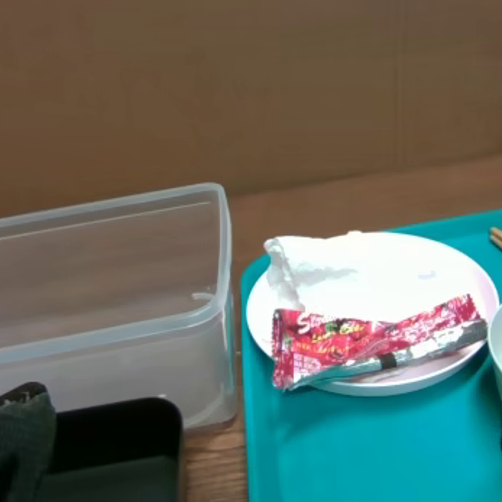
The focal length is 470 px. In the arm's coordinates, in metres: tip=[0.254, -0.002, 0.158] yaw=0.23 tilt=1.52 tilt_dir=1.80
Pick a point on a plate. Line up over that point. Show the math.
Plate: pixel (450, 271)
Where the gripper would land: below the picture
Gap right in the picture ≈ 0.120 m
Gap up in the picture ≈ 0.253 m
Picture right, in the arm's axes = (cos(yaw), sin(yaw)) = (cos(0.23), sin(0.23)) = (0.974, 0.228)
Picture up, in the arm's axes = (-sin(yaw), cos(yaw)) = (-0.228, 0.974)
Move = gap right × picture right + gap up × picture up = 0.120 × (0.974, 0.228) + 0.253 × (-0.228, 0.974) = (0.059, 0.274) m
Target = tip + move = (0.254, -0.002) + (0.059, 0.274) = (0.313, 0.272) m
Length of the move = √(0.059² + 0.274²) = 0.280 m
Lined up to begin with (within 0.02 m)? 0.280 ≥ 0.02, so no
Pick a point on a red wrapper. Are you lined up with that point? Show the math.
Red wrapper: pixel (326, 347)
Where the gripper would land: below the picture
Gap right in the picture ≈ 0.013 m
Gap up in the picture ≈ 0.157 m
Picture right, in the arm's axes = (cos(yaw), sin(yaw)) = (cos(0.23), sin(0.23)) = (0.974, 0.228)
Picture up, in the arm's axes = (-sin(yaw), cos(yaw)) = (-0.228, 0.974)
Move = gap right × picture right + gap up × picture up = 0.013 × (0.974, 0.228) + 0.157 × (-0.228, 0.974) = (-0.023, 0.156) m
Target = tip + move = (0.254, -0.002) + (-0.023, 0.156) = (0.231, 0.154) m
Length of the move = √((-0.023)² + 0.156²) = 0.158 m
Lined up (within 0.02 m)? 0.158 ≥ 0.02, so no
